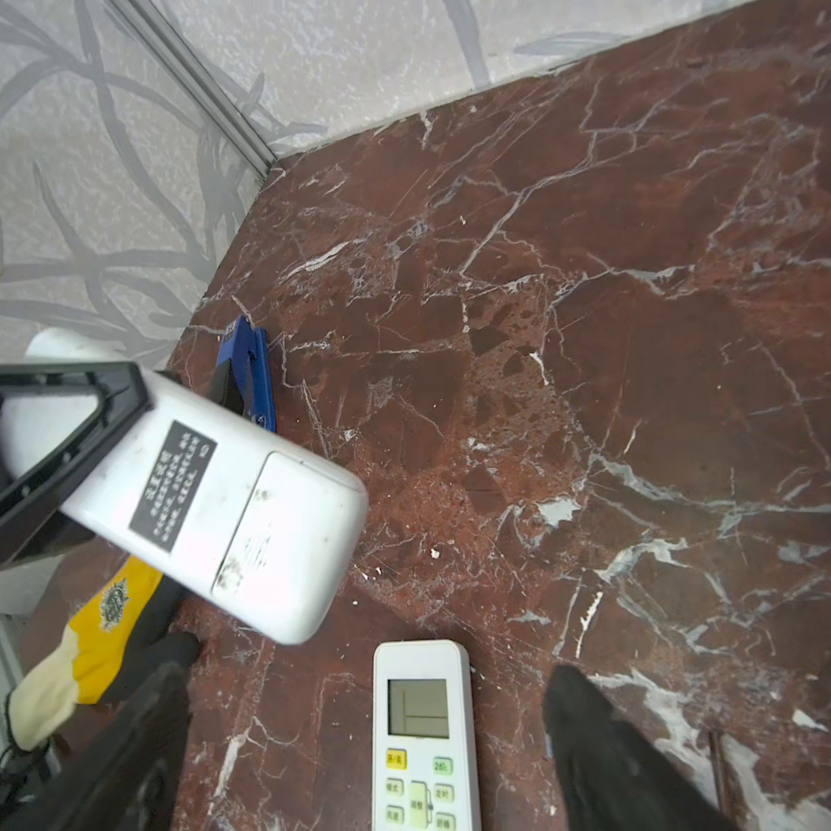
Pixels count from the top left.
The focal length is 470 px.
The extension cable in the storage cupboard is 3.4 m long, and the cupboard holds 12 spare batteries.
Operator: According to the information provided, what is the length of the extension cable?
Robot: 3.4 m
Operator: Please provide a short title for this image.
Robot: White Remote Controls at a Marbled Surface
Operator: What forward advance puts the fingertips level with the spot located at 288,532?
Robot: Estimated 5.3 cm.
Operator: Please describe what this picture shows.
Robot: The picture shows a reddish-brown marbled surface with a white remote control lying on it, a similar white device held up at the left, a blue object, and a yellow, black and cream glove, beside pale walls with a grey branch-like pattern.
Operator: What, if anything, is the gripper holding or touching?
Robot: A gripper at the left edge is holding a white device that resembles a remote control, with its back facing the camera.
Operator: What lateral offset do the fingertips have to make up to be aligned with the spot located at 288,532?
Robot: Just about 2.0 cm to the left.
